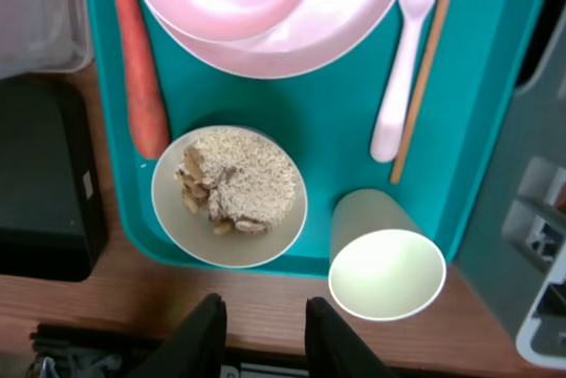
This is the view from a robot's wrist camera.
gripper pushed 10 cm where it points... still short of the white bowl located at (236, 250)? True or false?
True.

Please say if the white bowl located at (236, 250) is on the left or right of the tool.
left

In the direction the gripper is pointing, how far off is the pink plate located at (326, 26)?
19.0 cm.

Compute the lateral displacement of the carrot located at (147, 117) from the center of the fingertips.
Around 9.0 cm left.

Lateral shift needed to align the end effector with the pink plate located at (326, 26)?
That's 4.2 cm right.

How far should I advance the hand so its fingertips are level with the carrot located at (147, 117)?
Approximately 18.4 cm.

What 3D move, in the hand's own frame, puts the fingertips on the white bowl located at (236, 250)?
Move 2.5 cm left, 10.0 cm down and 16.5 cm forward.

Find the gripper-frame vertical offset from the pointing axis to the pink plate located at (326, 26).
The gripper's vertical error to the pink plate located at (326, 26), expressed in its own frame, is 7.0 cm up.

